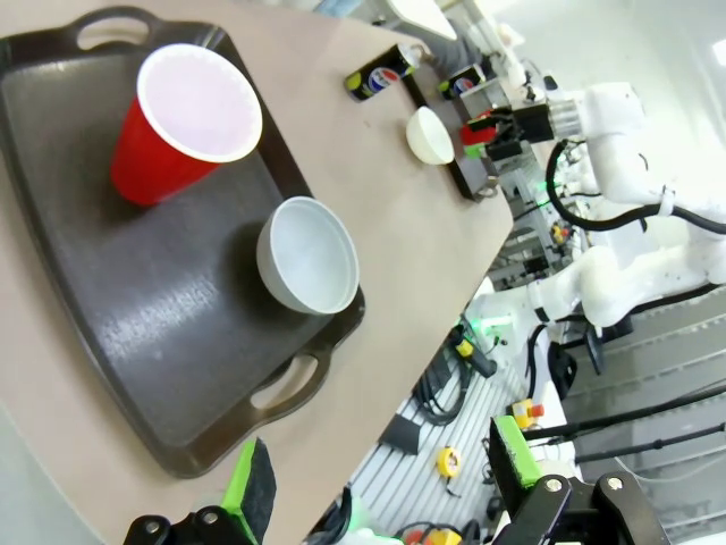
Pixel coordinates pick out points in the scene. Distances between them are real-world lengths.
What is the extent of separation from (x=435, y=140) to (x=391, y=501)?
63.7 cm

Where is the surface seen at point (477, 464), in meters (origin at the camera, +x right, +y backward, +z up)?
(0.273, -0.889, -0.444)

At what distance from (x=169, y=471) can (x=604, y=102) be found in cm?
76.3

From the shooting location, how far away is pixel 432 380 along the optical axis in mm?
813

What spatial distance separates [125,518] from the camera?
0.709 feet

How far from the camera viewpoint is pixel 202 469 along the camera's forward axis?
252mm

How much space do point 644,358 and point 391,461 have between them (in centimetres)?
297.0

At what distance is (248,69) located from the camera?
438 millimetres

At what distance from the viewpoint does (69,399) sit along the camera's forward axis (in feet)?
0.71

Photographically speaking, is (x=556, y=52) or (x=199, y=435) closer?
(x=199, y=435)

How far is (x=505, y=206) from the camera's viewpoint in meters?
1.11

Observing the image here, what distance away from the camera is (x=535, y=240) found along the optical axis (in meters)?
2.72

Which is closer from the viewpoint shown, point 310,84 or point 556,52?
point 310,84

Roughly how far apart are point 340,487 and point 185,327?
0.22 meters

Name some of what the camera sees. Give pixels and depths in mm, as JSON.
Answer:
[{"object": "glossy dark brown rectangular tray", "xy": [171, 329], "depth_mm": 292}]

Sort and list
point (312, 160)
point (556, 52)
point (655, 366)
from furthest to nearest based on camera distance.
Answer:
point (556, 52)
point (655, 366)
point (312, 160)

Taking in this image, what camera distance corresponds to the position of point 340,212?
0.50 metres

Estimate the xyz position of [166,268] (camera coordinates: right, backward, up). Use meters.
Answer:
(-0.156, -0.302, 0.008)
